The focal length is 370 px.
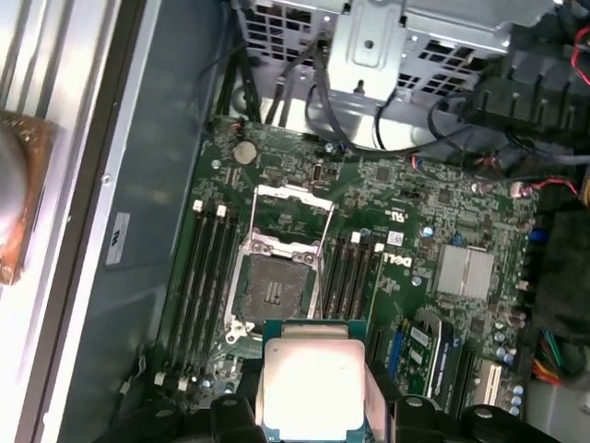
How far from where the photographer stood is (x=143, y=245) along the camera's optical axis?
0.817 feet

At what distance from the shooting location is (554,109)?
255mm

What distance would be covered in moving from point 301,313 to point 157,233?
138 mm

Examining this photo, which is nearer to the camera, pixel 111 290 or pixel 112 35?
pixel 112 35

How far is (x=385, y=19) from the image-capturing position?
0.246m

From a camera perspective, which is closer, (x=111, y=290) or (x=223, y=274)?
(x=111, y=290)

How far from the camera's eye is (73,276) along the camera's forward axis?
0.556 feet

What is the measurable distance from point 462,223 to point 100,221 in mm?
285

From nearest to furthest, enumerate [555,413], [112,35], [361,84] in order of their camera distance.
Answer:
[112,35], [361,84], [555,413]

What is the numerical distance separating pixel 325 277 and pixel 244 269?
0.071 m

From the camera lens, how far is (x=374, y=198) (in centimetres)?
32.4

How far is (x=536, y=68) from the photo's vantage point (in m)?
0.252

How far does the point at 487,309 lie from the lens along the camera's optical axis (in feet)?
1.053

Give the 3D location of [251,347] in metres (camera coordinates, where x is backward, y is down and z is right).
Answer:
(-0.317, 0.106, -0.036)

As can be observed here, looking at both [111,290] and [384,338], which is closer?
[111,290]

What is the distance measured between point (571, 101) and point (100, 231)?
0.313m

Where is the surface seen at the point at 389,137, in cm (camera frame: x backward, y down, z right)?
(-33.9, -8.2, 8.9)

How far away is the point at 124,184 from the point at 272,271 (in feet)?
0.510

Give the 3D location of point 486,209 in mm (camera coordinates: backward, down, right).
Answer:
(-325, -15, 172)

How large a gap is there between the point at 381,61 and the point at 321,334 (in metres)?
0.186

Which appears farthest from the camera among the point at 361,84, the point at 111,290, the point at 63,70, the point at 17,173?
the point at 63,70

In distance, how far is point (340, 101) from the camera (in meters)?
0.342

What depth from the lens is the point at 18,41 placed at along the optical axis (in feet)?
1.124
